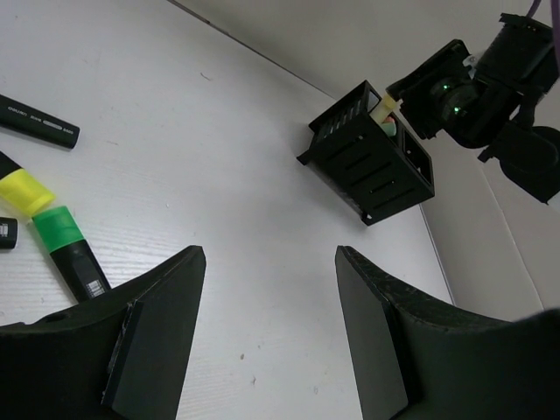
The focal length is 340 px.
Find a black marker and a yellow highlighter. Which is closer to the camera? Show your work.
Black marker: pixel (40, 122), depth ≈ 28.8 cm
Yellow highlighter: pixel (23, 191), depth ≈ 25.7 cm
Depths: 25.7 < 28.8
Closer to the camera: yellow highlighter
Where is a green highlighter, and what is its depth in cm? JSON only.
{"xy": [68, 249], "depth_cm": 26.2}
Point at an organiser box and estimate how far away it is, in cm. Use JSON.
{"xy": [367, 162], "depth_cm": 53.3}
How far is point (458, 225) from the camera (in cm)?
81.5
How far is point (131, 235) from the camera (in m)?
0.317
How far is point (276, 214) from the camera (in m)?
0.464
